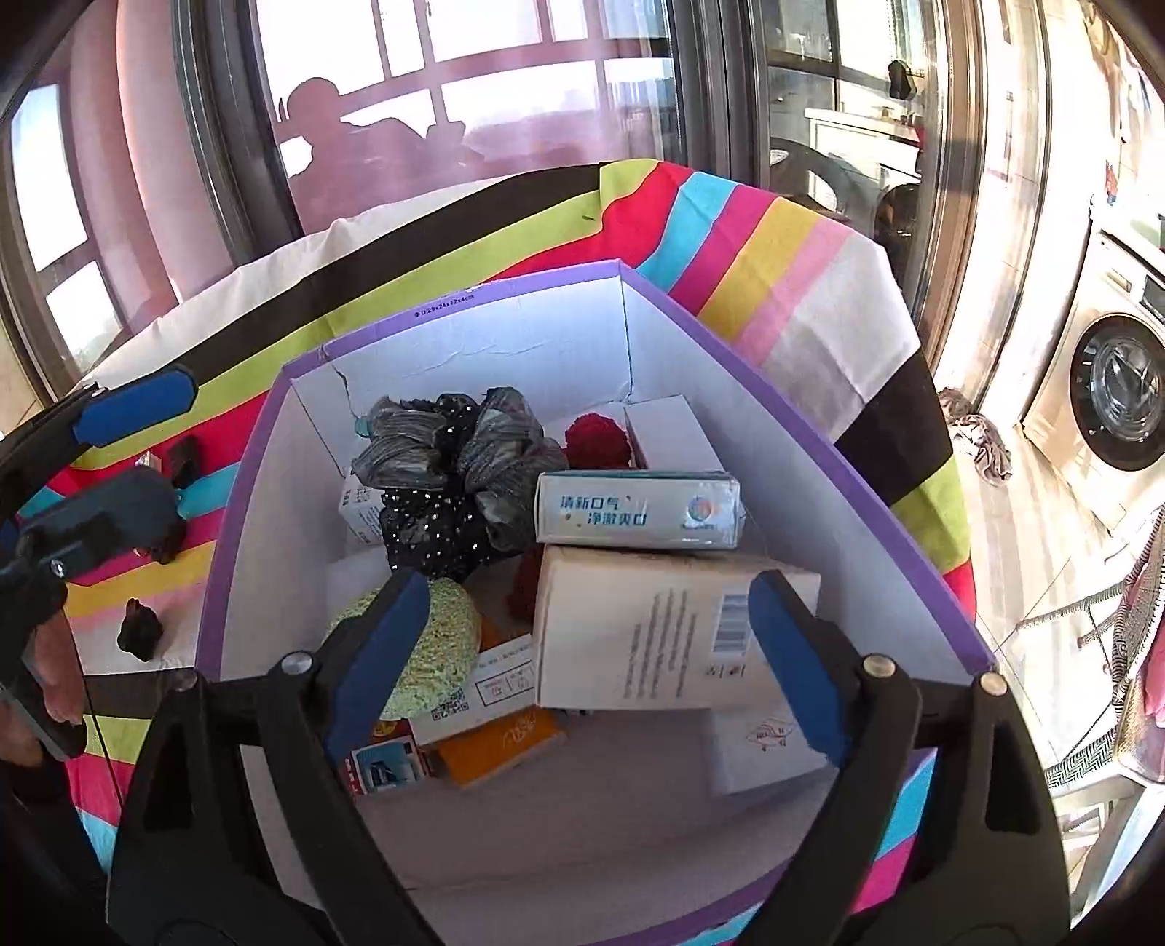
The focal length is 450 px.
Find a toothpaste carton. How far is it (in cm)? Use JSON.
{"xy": [634, 510], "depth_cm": 15.0}
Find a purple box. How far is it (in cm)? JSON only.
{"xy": [829, 463], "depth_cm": 14.1}
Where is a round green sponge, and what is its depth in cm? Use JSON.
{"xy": [430, 656], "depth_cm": 15.7}
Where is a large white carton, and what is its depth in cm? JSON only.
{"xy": [641, 634], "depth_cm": 13.5}
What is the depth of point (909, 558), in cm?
11.0
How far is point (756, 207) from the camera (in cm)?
22.8
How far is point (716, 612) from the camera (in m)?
0.14
